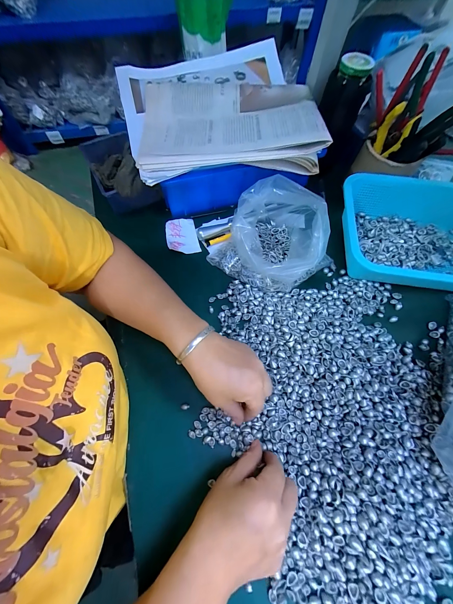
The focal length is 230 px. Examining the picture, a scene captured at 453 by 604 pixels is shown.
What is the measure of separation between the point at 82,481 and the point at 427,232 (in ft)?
1.94

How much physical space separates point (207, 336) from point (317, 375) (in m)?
0.17

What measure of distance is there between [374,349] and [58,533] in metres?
0.38

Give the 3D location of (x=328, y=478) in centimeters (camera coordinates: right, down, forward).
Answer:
(11.5, 19.8, 26.2)

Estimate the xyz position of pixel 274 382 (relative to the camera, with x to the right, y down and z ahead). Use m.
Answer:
(0.063, 0.107, 0.310)

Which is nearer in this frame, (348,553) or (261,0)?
(348,553)

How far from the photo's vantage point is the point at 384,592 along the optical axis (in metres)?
0.23

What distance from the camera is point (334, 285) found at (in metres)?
0.38

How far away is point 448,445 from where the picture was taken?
27.3 centimetres

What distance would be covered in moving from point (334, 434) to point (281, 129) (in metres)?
0.42

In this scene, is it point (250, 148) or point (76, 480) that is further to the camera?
point (250, 148)

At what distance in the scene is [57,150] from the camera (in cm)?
174.9

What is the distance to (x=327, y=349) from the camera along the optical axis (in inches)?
12.67

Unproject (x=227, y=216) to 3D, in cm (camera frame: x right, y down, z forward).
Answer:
(0.2, -15.7, 42.8)

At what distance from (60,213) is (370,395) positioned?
0.40 meters

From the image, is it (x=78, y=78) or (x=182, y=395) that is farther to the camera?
(x=78, y=78)

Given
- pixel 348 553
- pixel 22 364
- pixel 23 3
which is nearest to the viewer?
pixel 22 364

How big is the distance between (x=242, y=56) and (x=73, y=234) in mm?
467

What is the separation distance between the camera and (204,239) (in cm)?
40.0

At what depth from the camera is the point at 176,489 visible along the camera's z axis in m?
0.27

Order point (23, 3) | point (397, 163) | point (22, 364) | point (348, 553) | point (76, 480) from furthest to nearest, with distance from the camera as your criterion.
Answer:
point (23, 3) > point (397, 163) > point (348, 553) > point (76, 480) > point (22, 364)

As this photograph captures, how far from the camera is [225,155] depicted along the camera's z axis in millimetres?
338

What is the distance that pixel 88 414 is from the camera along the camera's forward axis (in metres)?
0.20
